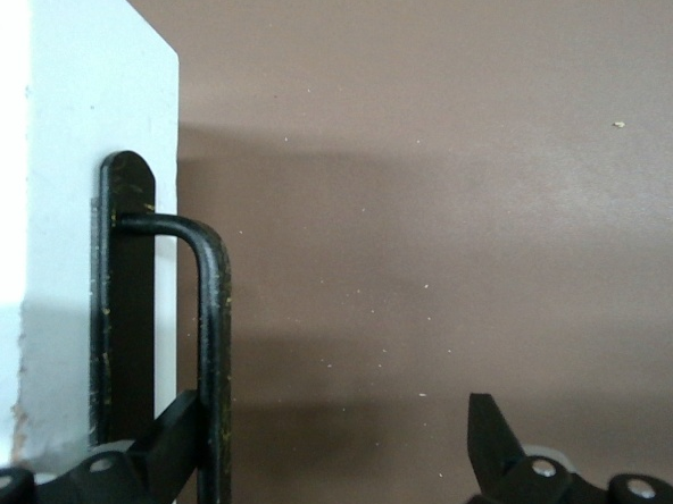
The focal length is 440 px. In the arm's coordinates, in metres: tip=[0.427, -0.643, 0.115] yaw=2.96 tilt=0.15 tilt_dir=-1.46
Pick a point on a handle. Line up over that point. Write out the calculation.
Handle: at (210, 351)
Going straight down, the gripper lands at: (361, 358)
Gap right in the image ≈ -0.037 m
Gap up in the image ≈ 0.030 m
Image right, in the arm's axes = (cos(yaw), sin(yaw)) = (cos(2.96), sin(2.96)) = (-0.984, 0.181)
Image up, in the arm's axes = (-sin(yaw), cos(yaw)) = (-0.181, -0.984)
Move = gap right × image right + gap up × image up = -0.037 × (-0.984, 0.181) + 0.030 × (-0.181, -0.984) = (0.031, -0.036) m
Target = tip + move = (0.427, -0.643) + (0.031, -0.036) = (0.458, -0.679) m
Distance to move = √(0.031² + (-0.036)²) = 0.048 m
Lined up to begin with (within 0.02 m)? 0.048 ≥ 0.02, so no
